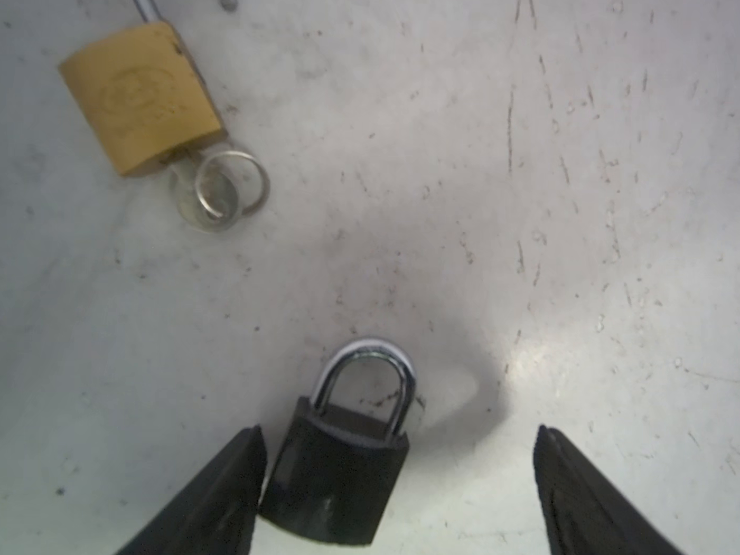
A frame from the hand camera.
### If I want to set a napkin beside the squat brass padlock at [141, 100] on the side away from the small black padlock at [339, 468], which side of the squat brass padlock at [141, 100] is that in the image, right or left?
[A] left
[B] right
[A]

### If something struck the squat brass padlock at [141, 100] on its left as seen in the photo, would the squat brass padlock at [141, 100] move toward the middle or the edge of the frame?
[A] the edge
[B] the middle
[B]

